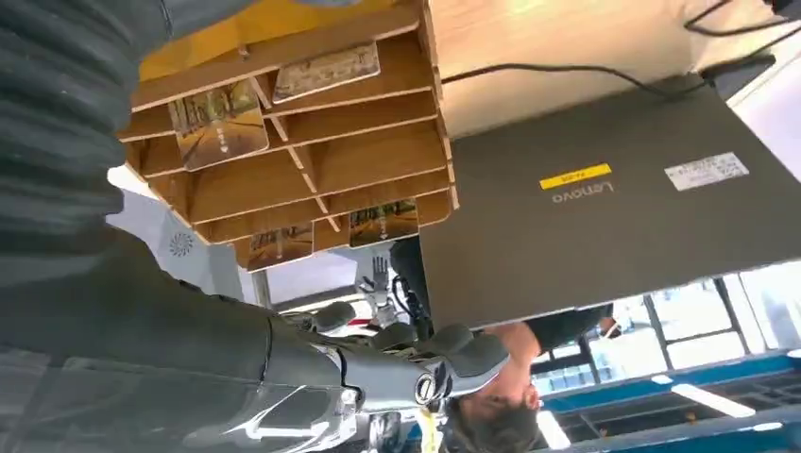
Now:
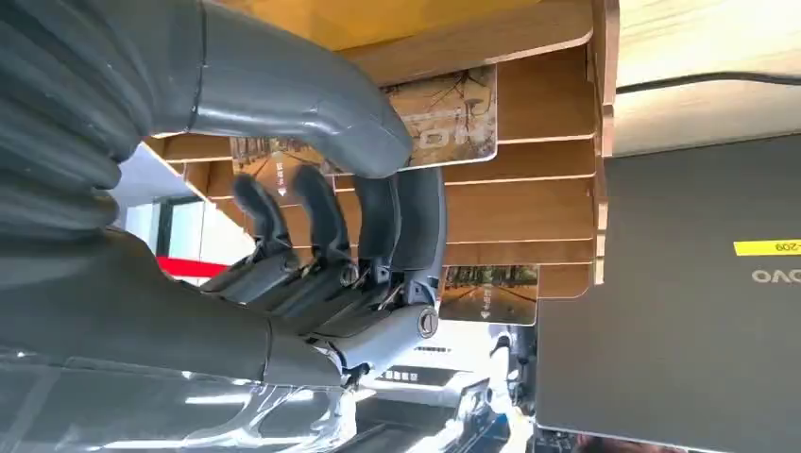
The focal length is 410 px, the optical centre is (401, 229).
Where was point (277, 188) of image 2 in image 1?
[218, 145]
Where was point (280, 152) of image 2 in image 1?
[217, 118]
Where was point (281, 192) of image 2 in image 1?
[223, 147]
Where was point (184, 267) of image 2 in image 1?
hidden
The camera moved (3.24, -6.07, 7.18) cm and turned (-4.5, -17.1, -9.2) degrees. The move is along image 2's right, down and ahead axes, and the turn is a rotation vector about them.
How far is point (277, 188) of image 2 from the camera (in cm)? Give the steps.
In image 1: (218, 145)
Lens distortion: small
Corrected for the turn = (218, 145) rotated by (4.5, 17.1, 9.2) degrees = (365, 101)
Disparity in x = 365 − 277 = 88 px
Pixels from centre = 365 − 401 = -36 px
Depth = (focal length × move right − pixels from centre × move ahead) ÷ disparity = (410 × 3.24 − (-36) × 7.18) ÷ 88 = (1328.4 − (-258.48)) ÷ 88 = 1586.88 ÷ 88 = 18.0 cm
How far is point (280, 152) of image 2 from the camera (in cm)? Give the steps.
In image 1: (217, 118)
Lens distortion: small
Corrected for the turn = (217, 118) rotated by (4.5, 17.1, 9.2) degrees = (368, 75)
Disparity in x = 368 − 280 = 88 px
Pixels from centre = 368 − 401 = -33 px
Depth = (focal length × move right − pixels from centre × move ahead) ÷ disparity = (410 × 3.24 − (-33) × 7.18) ÷ 88 = (1328.4 − (-236.94)) ÷ 88 = 1565.34 ÷ 88 = 17.8 cm
